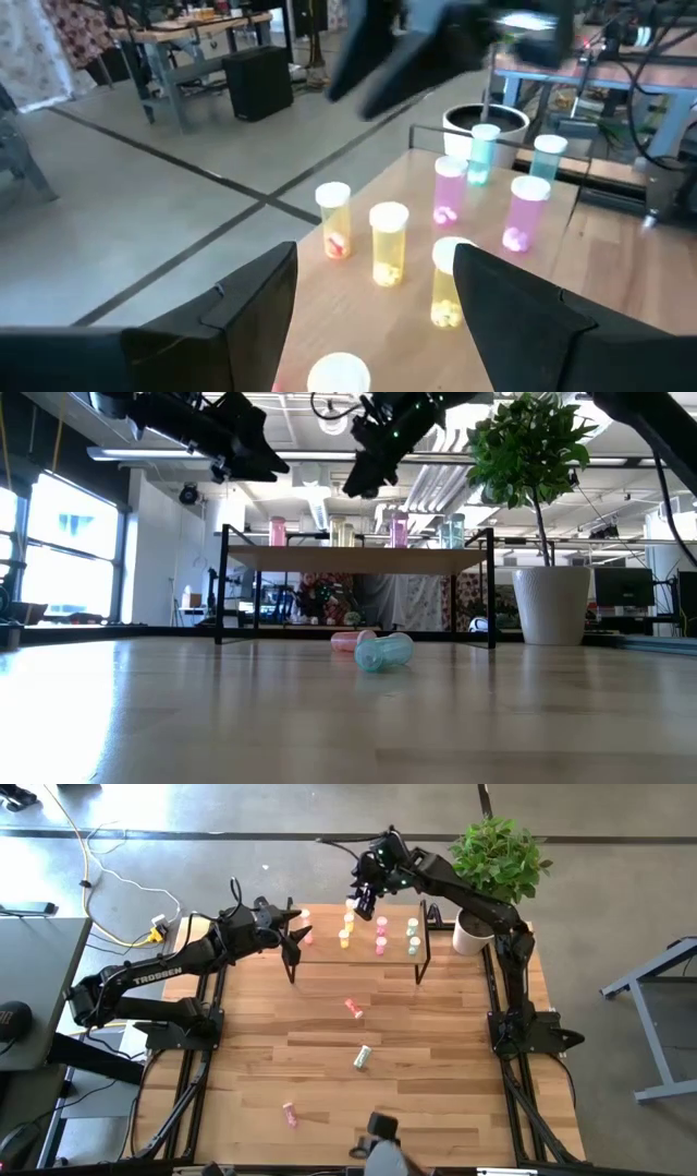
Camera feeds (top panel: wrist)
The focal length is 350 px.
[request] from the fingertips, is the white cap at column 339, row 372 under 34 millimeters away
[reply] no
